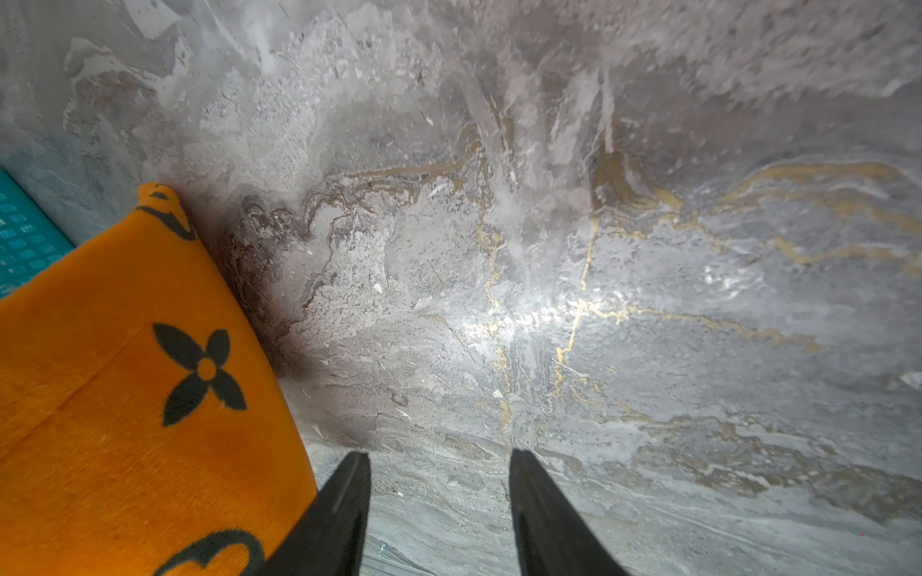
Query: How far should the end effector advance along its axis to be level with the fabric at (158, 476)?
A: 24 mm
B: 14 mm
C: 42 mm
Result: C
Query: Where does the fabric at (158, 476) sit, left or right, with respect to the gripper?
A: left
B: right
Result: A
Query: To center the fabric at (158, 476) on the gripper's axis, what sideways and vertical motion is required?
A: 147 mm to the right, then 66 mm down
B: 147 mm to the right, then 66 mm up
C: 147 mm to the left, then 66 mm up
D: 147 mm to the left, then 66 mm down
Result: D
